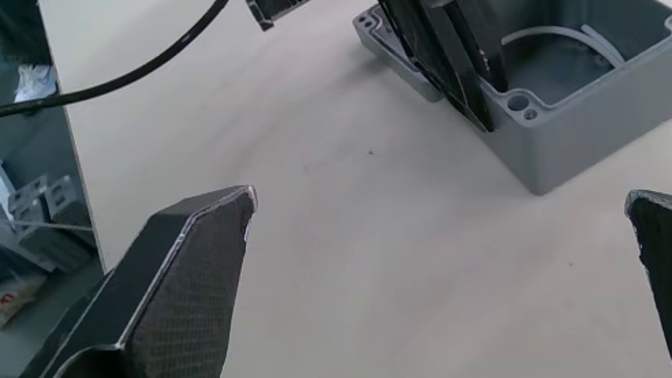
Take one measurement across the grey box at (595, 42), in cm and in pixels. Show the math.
Actual size ≈ 7.4 cm
Edges: (488, 107), (661, 4)
Size in pixels = sqrt((661 - 488)^2 + (107 - 4)^2) = 201 px
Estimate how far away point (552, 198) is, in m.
0.214
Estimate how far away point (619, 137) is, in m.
0.201
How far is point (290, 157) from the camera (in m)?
0.281
